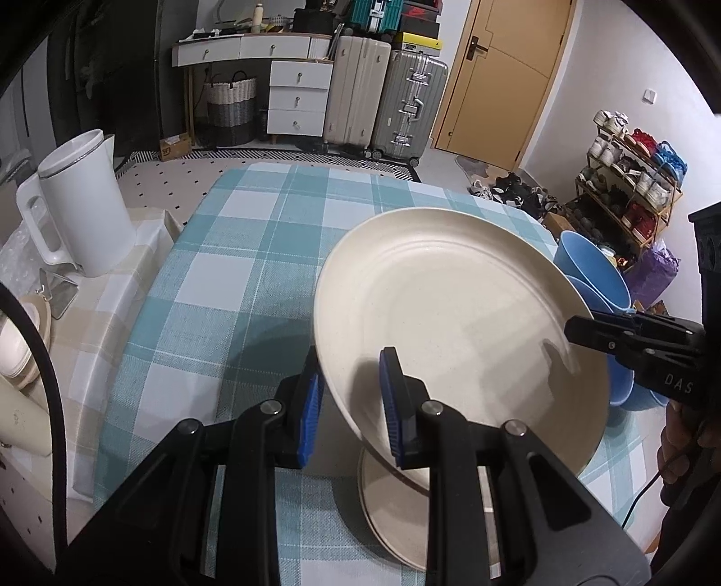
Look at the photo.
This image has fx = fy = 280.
(1) In this picture, how far from the camera is point (x=377, y=258)?
Solution: 17.9 cm.
(2) Of the two, point (x=199, y=341) and point (x=440, y=77), which one is farther back?
Solution: The more distant is point (x=440, y=77).
(3) What distance separates point (x=125, y=260) from the camera?
Solution: Point (x=125, y=260) sits about 42.6 cm away.
(4) How long would a straight line from point (x=199, y=341) to point (x=377, y=258) be?
Solution: The distance is about 21.6 cm.
(5) Depth to point (x=297, y=411), please.
Solution: 7.7 cm, roughly.
(6) Estimate depth: point (x=317, y=272).
Solution: I'd say 36.2 cm.
(7) Could you estimate how far point (x=418, y=409) is from the camera?
Solution: Somewhere near 7.8 cm.
